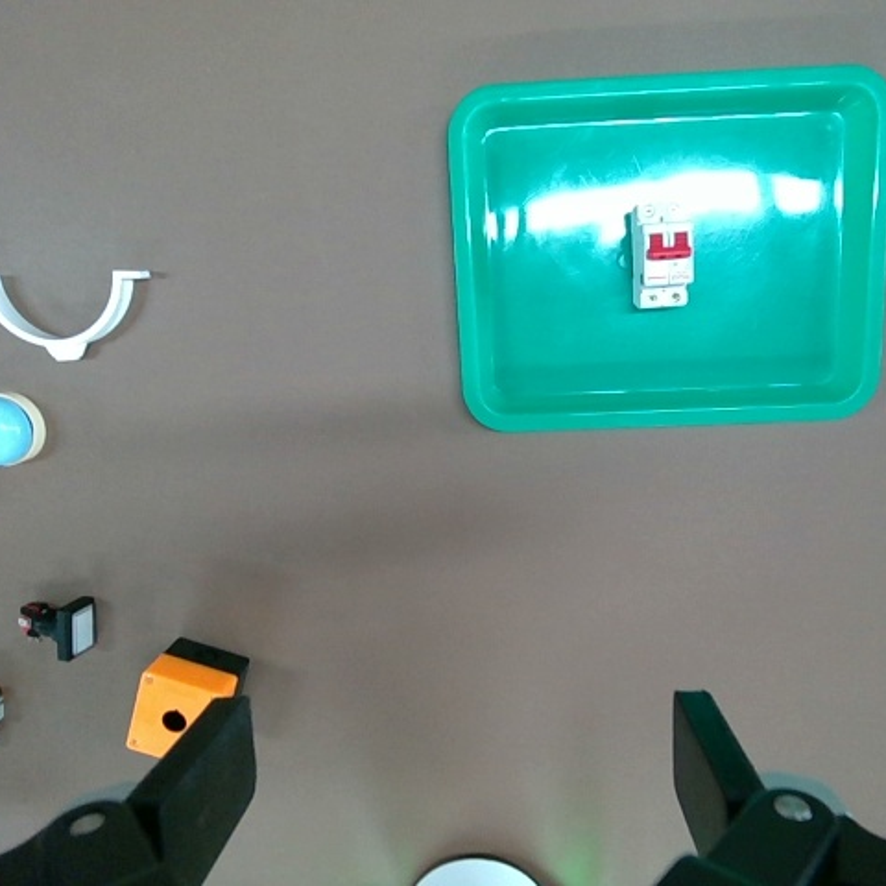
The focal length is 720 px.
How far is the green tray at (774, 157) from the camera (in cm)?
54.5
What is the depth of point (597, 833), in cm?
69.1
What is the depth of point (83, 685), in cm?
67.9
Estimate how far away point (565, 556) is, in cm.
63.3
